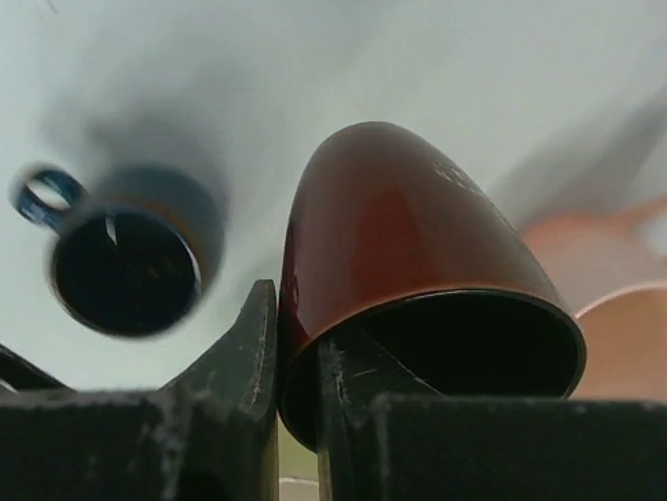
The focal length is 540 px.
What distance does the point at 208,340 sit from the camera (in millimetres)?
346

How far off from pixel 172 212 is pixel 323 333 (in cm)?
16.4

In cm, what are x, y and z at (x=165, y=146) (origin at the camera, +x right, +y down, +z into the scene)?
(-9.2, -5.7, 28.8)

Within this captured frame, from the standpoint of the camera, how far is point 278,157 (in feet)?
0.960

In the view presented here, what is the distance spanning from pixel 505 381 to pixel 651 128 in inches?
8.48

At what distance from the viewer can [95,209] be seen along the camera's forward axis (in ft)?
0.780

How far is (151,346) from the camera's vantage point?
1.139 feet

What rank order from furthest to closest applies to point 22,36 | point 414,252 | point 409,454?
point 22,36, point 414,252, point 409,454

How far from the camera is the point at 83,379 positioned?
35.9 centimetres

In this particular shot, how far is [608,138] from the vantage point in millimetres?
293

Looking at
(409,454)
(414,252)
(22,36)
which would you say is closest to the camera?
(409,454)

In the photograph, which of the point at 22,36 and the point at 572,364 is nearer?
the point at 572,364

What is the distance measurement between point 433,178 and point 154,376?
28.3 cm

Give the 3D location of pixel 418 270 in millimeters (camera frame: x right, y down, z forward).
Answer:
(17, 4, 108)

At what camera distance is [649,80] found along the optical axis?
0.280 metres

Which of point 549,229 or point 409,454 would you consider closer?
point 409,454

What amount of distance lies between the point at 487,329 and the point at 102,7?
23.7 cm

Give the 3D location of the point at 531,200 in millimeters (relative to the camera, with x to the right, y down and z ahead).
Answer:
(111, -28, 307)

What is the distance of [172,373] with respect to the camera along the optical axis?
358 millimetres

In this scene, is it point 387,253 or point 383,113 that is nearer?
point 387,253

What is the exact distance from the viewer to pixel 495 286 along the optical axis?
0.106m

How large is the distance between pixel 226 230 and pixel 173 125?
6.6cm

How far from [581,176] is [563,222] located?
1.11 inches
